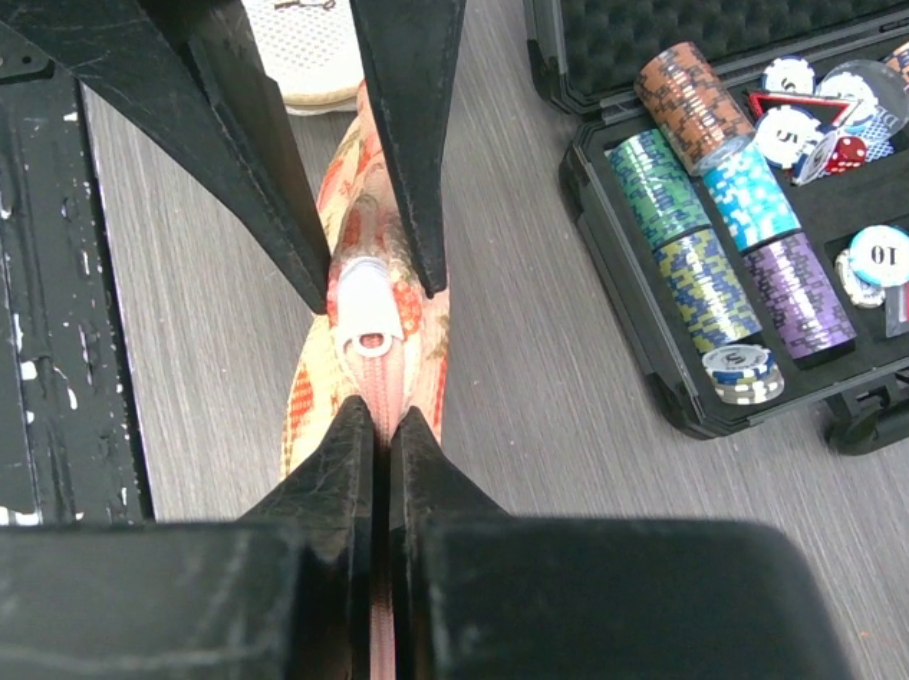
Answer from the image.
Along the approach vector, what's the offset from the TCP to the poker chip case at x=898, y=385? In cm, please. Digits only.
14.6
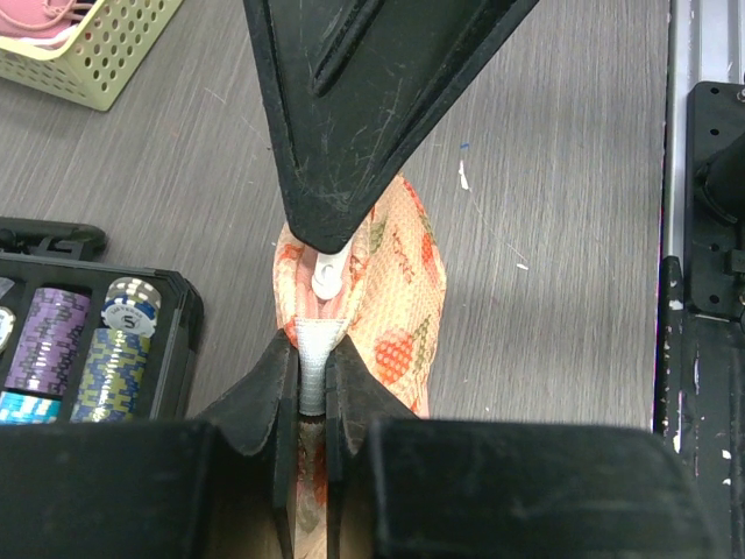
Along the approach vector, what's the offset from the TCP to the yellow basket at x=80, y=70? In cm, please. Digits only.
32.9
